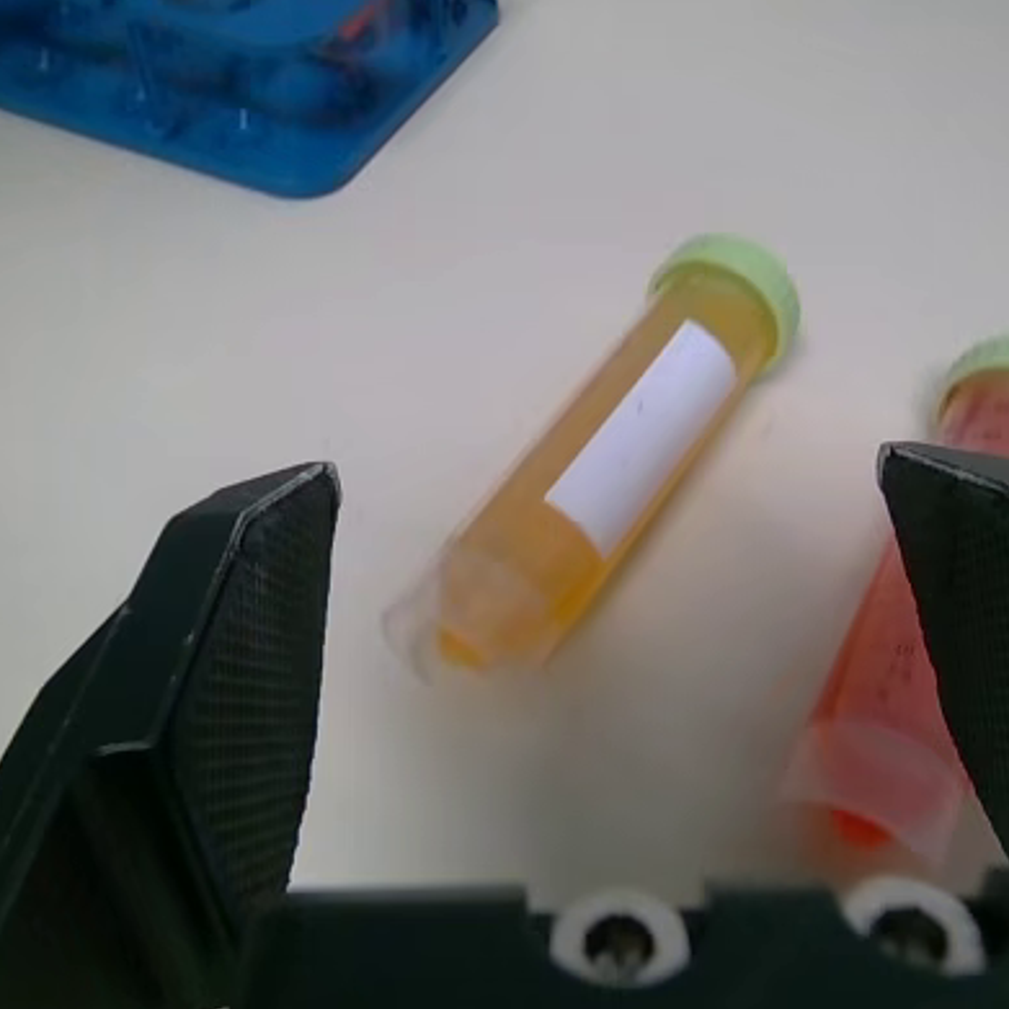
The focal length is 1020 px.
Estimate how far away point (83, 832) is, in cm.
6.0
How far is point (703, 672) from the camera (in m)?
0.17
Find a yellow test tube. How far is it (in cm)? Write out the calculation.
Location: (525, 569)
Edge pixels: (549, 426), (655, 509)
Size in pixels = √((655 - 549)² + (509 - 426)²) = 135 px
Actual size ≈ 2.4 cm
Distance = focal length × actual size / size in pixels = 1020 × 2.4 / 135 = 18.1 cm
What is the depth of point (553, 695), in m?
0.17
